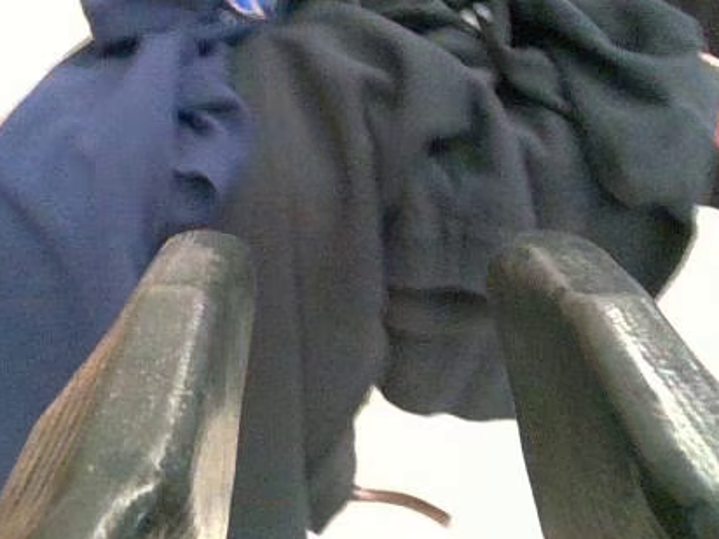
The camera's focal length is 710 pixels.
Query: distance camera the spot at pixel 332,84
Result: 13 in.
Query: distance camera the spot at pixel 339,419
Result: 15 in.
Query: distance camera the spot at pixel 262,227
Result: 12 in.
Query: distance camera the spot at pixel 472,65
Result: 15 in.
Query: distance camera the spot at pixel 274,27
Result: 15 in.
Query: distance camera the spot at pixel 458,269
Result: 13 in.
